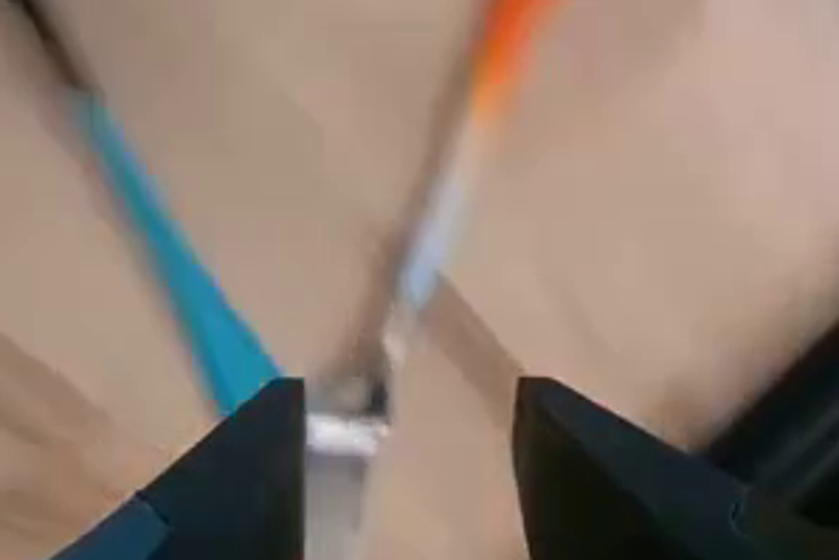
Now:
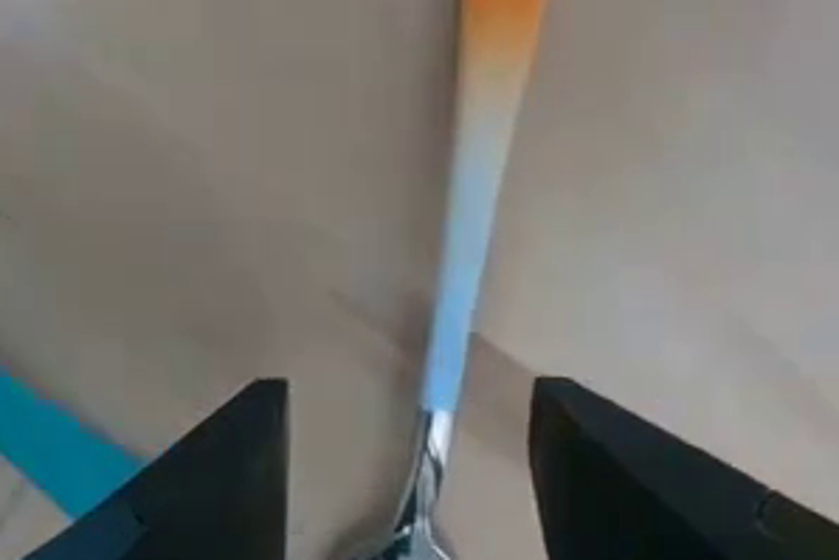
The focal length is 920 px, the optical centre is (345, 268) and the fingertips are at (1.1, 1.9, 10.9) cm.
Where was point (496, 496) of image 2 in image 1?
[436, 372]
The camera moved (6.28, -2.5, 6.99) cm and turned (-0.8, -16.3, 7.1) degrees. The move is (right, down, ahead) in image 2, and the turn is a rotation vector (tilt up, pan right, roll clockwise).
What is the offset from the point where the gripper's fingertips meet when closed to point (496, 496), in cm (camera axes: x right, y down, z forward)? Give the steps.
Same point in image 1: (436, 372)
Lens distortion: small
With the camera's turn undone = (436, 372) rotated by (0.8, 16.3, -7.1) degrees = (727, 336)
Disparity in x = 727 - 496 = 231 px
Pixels from centre = 727 - 345 = 382 px
Depth = (focal length * move right - pixels from centre * move ahead) / disparity = (920 * 6.28 - 382 * 6.99) / 231 = (5777.6 - 2670.18) / 231 = 3107.42 / 231 = 13.5 cm
Right of the camera = (x - centre x) * depth / focal length = (496 - 345) * 13.5 / 920 = 2.2 cm
Down from the camera = (y - centre y) * depth / focal length = (496 - 268) * 13.5 / 920 = 3.3 cm
From the fingertips = (right, down, depth) - fingertips = (2.2, 3.3, 13.5) - (1.1, 1.9, 10.9) = (1.1, 1.4, 2.6) cm
If I closed now, would that point be between the fingertips? no
